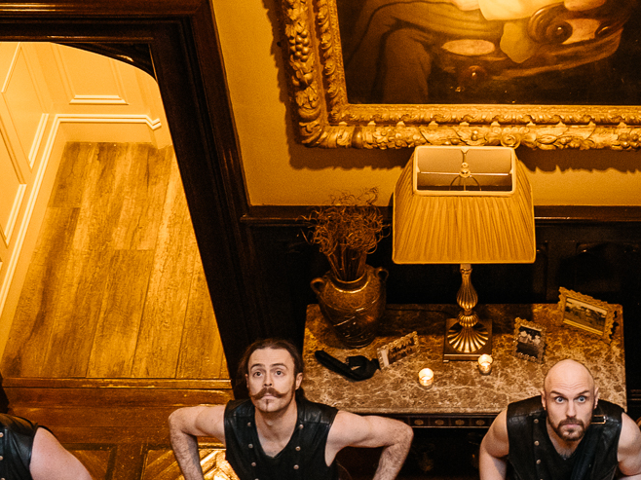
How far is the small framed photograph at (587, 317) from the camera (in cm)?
507.8
